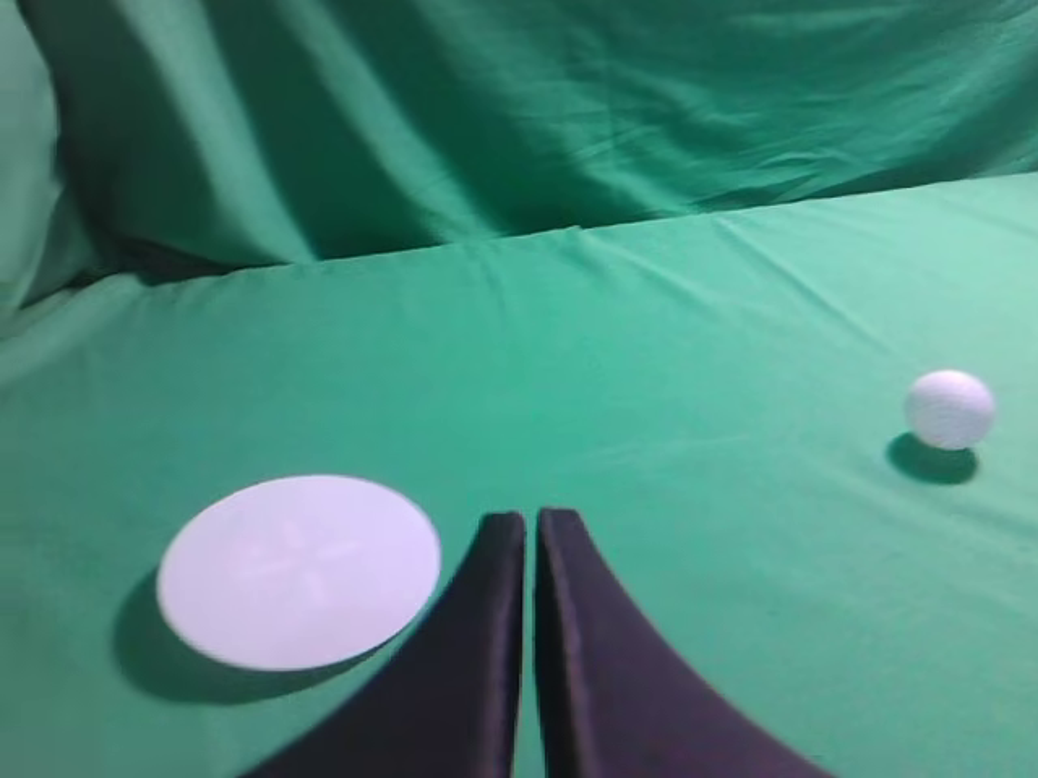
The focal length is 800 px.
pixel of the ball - (x=949, y=407)
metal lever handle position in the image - Not found
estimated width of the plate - 11.9 cm
